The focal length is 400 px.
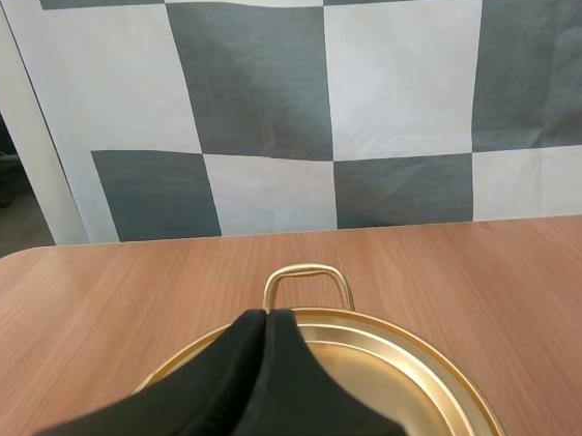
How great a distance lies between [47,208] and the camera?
535mm

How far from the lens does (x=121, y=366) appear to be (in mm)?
308

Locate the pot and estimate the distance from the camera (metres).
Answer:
(430, 391), 0.190 metres

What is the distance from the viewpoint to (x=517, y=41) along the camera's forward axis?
0.399 m

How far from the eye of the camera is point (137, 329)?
0.342m

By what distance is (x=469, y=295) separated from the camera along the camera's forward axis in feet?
1.112

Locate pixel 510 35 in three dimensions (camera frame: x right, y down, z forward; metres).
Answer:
(0.223, -0.186, 0.398)

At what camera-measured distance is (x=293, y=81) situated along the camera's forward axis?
0.425m

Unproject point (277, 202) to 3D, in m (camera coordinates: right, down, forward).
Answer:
(-0.016, -0.018, 0.485)

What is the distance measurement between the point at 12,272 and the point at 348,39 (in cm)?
43.0

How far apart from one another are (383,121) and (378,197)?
0.083m

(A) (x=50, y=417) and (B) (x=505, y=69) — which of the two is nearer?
(A) (x=50, y=417)

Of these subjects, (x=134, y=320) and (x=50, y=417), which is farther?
(x=134, y=320)

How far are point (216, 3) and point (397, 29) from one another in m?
0.182

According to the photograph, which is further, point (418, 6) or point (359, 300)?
point (418, 6)

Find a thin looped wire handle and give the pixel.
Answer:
(303, 279)

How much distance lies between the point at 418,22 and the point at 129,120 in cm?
33.8

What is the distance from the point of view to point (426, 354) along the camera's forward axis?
202mm

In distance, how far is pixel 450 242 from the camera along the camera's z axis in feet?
1.363
